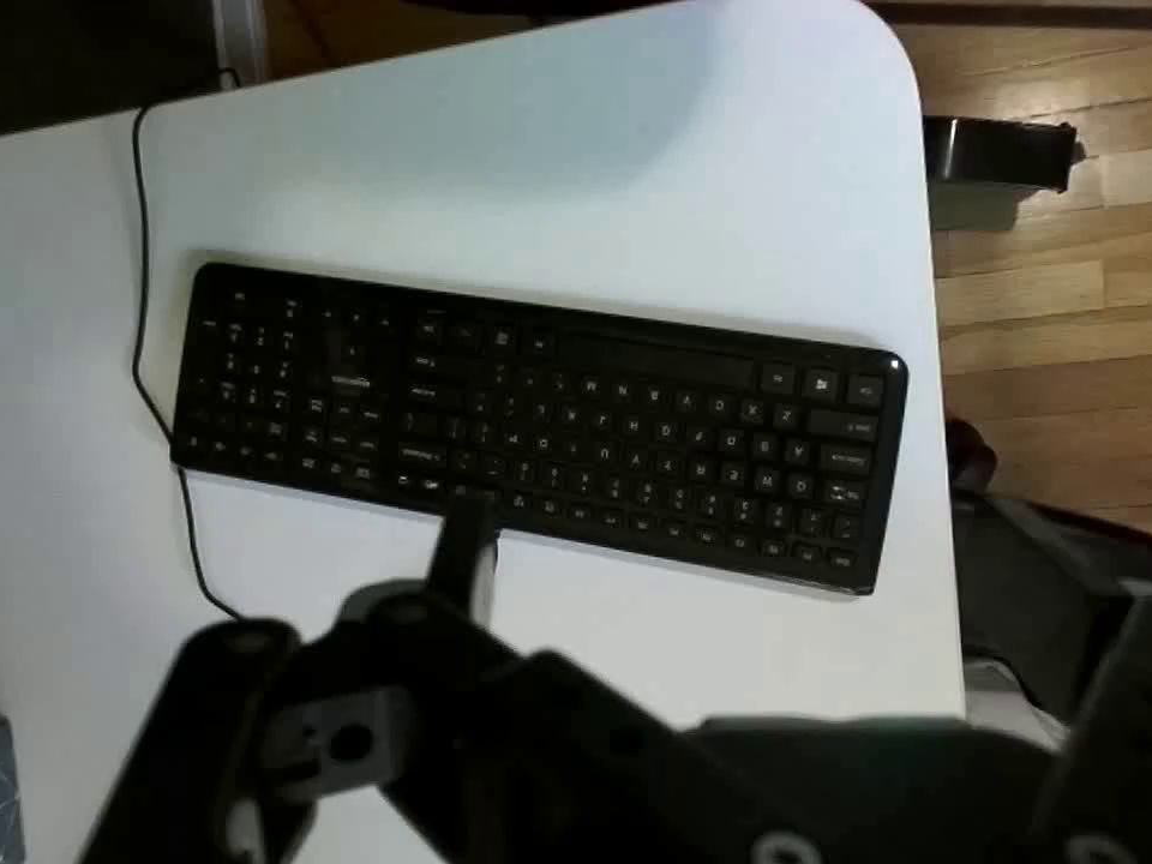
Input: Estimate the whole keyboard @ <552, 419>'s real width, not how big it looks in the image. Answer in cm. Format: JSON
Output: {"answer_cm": 13.7}
